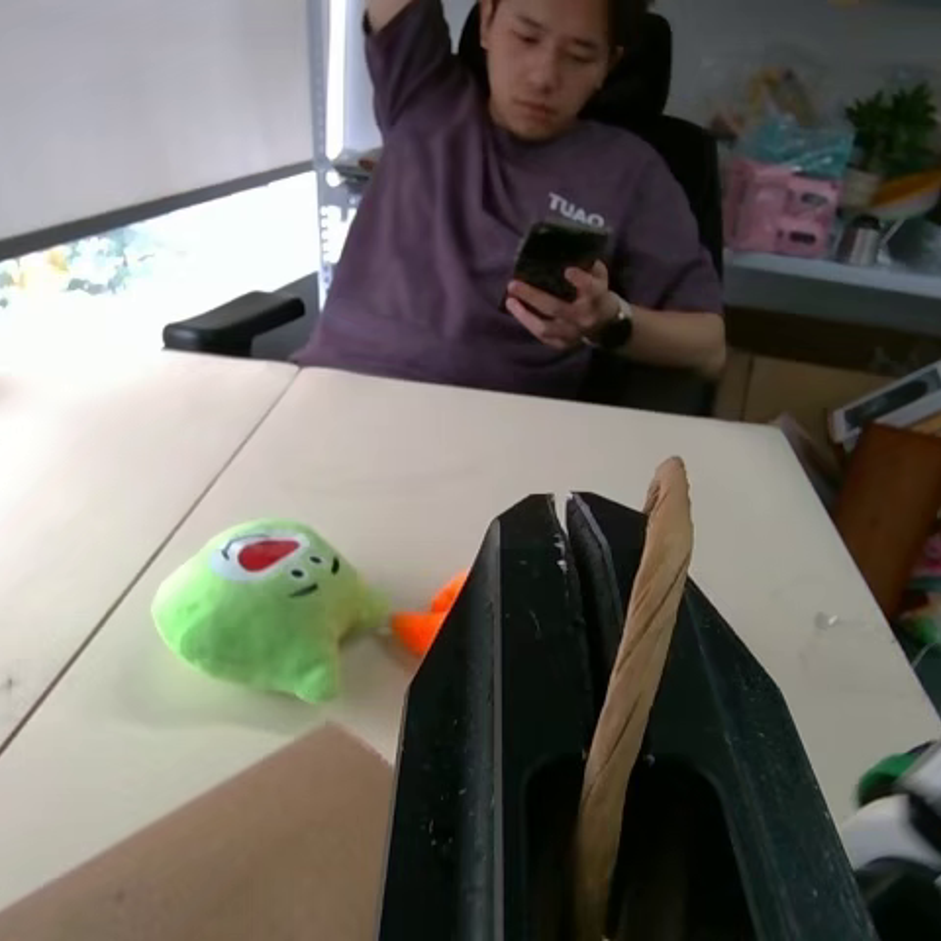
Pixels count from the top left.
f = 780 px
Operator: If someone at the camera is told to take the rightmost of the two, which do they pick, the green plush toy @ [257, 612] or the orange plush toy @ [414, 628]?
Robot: the orange plush toy
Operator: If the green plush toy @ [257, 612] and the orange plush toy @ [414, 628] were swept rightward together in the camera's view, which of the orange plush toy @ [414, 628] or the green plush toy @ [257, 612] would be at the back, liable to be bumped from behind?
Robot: the green plush toy
